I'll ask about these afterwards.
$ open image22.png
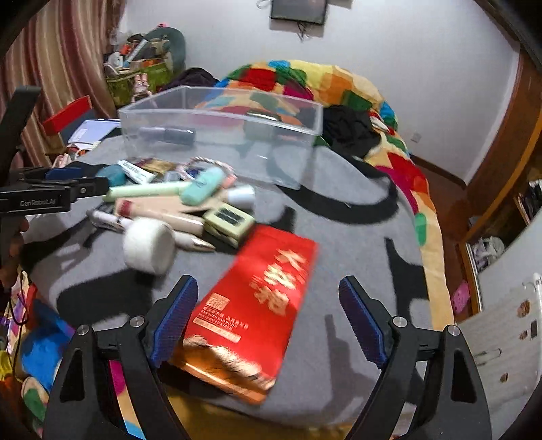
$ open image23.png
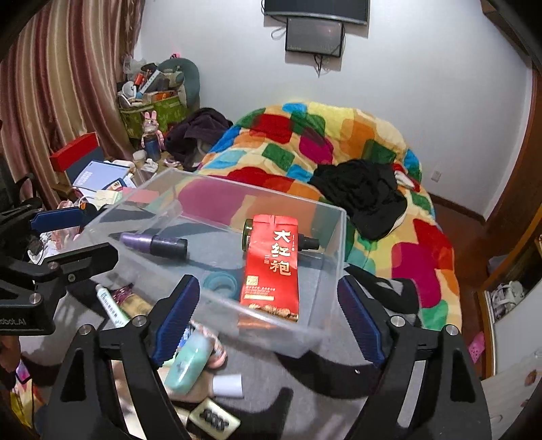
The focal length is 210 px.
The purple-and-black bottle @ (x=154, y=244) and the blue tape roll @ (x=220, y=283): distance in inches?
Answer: 3.6 inches
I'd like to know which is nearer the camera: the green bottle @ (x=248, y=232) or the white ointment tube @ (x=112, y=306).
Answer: the white ointment tube
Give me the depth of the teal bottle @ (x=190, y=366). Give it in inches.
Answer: 5.2 inches
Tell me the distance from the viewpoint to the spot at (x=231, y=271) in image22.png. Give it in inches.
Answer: 5.3 inches
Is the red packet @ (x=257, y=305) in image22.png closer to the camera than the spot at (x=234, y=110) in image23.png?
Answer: yes
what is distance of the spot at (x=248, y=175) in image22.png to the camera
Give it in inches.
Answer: 9.2 inches
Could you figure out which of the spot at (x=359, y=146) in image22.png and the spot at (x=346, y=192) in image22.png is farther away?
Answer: the spot at (x=359, y=146) in image22.png
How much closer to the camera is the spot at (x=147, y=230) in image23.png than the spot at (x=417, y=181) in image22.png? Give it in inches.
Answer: 9.8 inches
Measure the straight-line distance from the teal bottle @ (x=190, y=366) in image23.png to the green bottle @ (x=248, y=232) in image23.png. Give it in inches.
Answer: 6.4 inches
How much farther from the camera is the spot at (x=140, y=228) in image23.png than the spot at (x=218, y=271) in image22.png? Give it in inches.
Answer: 4.0 inches
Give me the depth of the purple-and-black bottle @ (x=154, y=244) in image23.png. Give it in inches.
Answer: 8.7 inches
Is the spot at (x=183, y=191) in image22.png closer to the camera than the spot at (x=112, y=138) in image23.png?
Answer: yes
